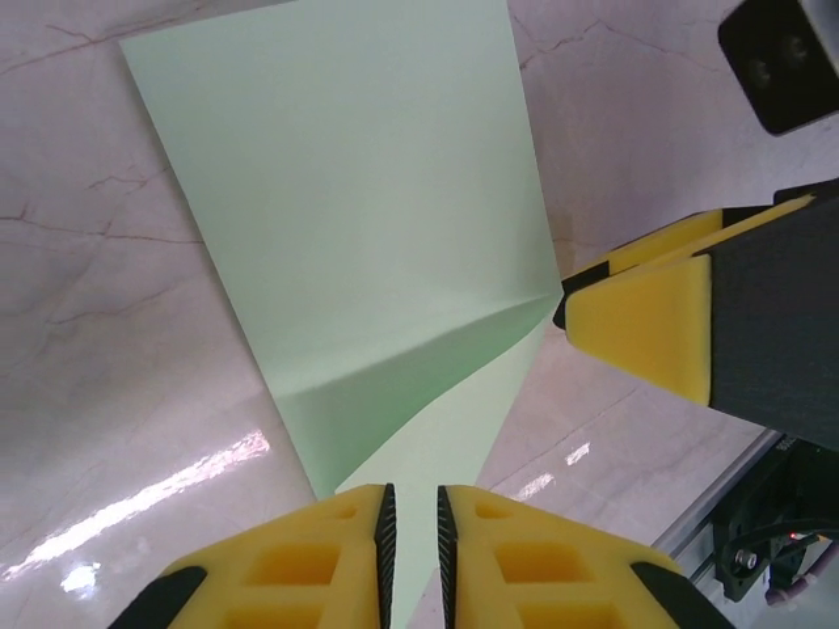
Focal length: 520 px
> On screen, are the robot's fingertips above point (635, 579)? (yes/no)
yes
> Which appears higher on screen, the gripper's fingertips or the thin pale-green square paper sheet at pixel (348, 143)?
the thin pale-green square paper sheet at pixel (348, 143)
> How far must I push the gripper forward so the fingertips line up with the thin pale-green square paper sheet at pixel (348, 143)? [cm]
8.0 centimetres
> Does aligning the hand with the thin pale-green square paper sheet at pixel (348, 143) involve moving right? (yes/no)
no
